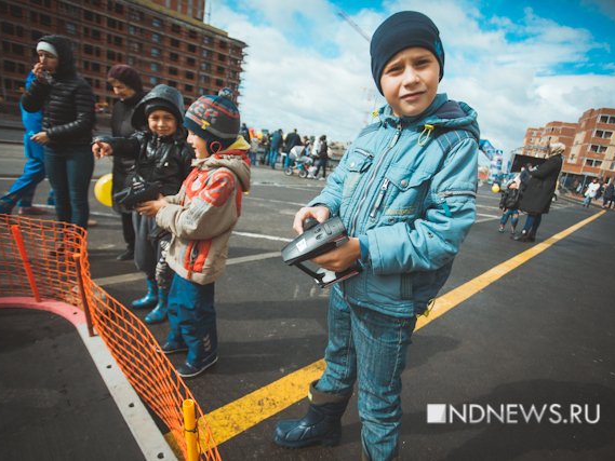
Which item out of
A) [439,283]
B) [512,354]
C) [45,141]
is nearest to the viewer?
[439,283]

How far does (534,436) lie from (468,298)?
1.97 m

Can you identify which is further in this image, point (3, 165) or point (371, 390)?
point (3, 165)

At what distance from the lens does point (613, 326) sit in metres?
3.36

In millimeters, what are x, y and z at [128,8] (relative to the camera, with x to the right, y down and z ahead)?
(-31548, -39192, 57343)

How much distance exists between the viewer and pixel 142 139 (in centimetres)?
270

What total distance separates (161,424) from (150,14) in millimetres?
75974

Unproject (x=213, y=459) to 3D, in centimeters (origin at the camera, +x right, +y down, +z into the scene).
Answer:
(-33, 80, 113)

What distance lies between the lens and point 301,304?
3.20 metres

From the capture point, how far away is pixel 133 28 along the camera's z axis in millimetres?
58712

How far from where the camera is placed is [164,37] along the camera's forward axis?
6189 cm

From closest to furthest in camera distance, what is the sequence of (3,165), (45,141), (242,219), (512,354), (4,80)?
1. (512,354)
2. (45,141)
3. (242,219)
4. (3,165)
5. (4,80)

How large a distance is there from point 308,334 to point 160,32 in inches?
2956

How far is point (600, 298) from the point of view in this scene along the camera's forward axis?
419 cm

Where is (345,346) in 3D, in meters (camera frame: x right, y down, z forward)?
(0.18, 0.55, 1.52)

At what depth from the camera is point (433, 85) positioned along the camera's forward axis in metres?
1.18

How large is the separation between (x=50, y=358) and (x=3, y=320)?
0.64 meters

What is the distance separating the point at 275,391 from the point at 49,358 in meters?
1.39

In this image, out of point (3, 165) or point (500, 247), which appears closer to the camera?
point (500, 247)

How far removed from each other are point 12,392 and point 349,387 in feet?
5.76

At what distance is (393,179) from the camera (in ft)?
3.94

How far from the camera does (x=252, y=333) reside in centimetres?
264
